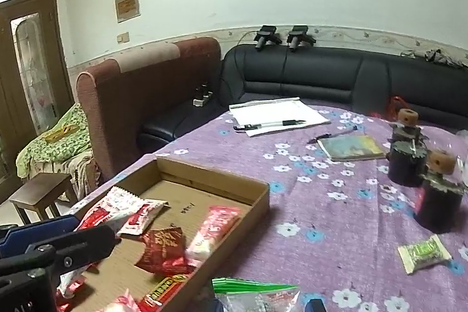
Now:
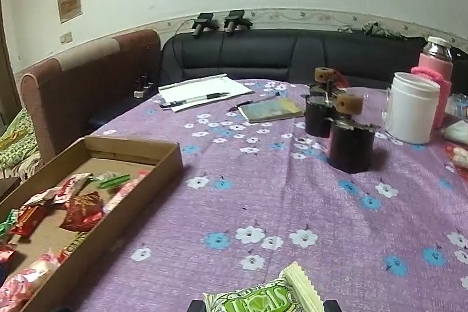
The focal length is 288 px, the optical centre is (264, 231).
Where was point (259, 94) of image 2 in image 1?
[336, 125]
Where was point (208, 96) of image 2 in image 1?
[284, 122]
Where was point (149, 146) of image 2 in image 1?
[233, 181]
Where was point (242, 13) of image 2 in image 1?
[305, 29]
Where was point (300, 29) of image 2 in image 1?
[363, 51]
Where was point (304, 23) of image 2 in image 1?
[367, 44]
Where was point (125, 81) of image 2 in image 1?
[184, 88]
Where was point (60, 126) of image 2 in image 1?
[117, 129]
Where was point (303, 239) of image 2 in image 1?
[397, 307]
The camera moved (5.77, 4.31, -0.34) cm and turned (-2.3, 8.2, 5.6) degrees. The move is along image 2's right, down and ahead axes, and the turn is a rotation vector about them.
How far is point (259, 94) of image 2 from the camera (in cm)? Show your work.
Same point in image 1: (336, 125)
Lens distortion: too large to triangulate
Estimated depth ≈ 59.1 cm
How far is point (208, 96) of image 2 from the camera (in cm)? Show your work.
Same point in image 1: (284, 122)
Lens distortion: too large to triangulate
Estimated depth ≈ 57.6 cm
